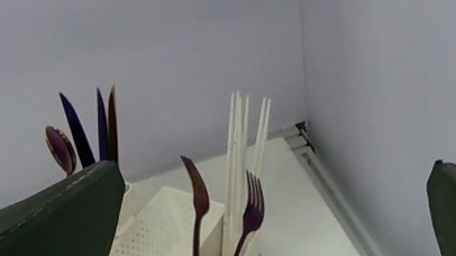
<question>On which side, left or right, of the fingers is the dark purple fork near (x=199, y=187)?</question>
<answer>For the dark purple fork near (x=199, y=187), it's left.</answer>
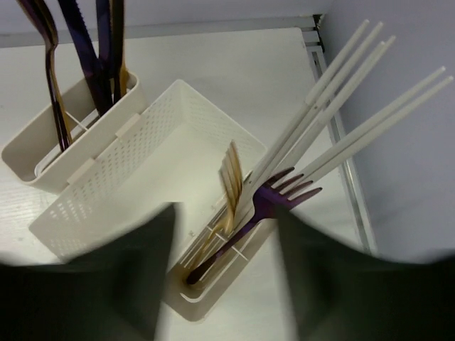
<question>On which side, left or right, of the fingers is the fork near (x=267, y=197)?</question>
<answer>For the fork near (x=267, y=197), it's right.</answer>
